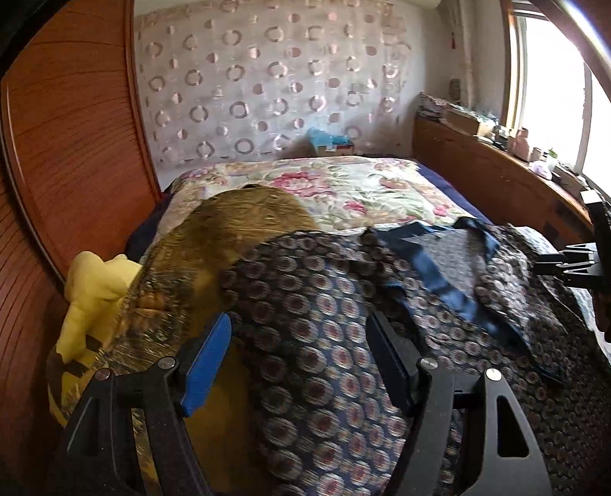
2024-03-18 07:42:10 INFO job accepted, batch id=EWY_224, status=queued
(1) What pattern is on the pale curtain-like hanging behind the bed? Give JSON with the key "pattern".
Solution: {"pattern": "rings and dots"}
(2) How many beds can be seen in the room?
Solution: One bed
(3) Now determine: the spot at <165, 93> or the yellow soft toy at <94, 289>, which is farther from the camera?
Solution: The spot at <165, 93>
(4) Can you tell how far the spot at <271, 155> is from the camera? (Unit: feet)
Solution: 6.0ft
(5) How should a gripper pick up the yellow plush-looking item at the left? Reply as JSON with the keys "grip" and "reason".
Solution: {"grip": "gentle, closing around a thick part of the body", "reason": "it looks soft and would squash or tear under a hard pinch"}
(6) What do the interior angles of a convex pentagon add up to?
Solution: They add up to 540 degrees.
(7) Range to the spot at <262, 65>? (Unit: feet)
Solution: 4.5ft
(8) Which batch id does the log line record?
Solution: EWY_224
